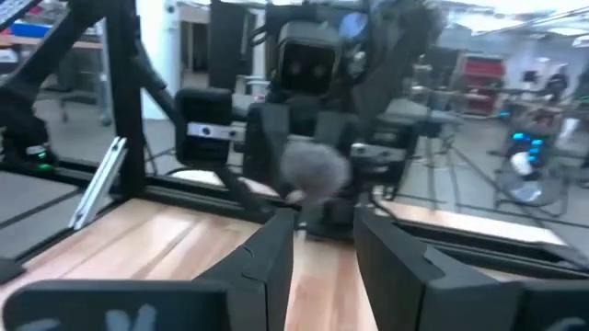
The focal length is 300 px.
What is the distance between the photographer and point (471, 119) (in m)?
4.180

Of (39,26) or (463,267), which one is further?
(39,26)

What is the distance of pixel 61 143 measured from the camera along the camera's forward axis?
2.698m

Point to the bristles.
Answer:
[313, 170]

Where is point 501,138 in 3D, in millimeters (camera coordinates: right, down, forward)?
(2813, -388, 4031)

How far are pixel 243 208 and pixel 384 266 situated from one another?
42.4 centimetres

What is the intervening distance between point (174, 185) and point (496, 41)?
15.466ft

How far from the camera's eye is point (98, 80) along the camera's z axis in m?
3.690

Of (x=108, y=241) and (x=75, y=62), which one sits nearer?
(x=108, y=241)

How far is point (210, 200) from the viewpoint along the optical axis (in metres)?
0.501

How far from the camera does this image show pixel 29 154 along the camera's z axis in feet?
1.786

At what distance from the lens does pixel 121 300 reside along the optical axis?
35 mm

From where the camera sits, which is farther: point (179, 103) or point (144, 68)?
point (144, 68)

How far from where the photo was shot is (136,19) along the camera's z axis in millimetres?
425

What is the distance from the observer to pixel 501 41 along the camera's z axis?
386.2cm

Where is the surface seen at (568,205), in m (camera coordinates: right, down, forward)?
(2.593, 0.369, 2.797)

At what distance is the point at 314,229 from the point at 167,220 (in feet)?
0.745

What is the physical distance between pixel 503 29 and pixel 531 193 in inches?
95.96
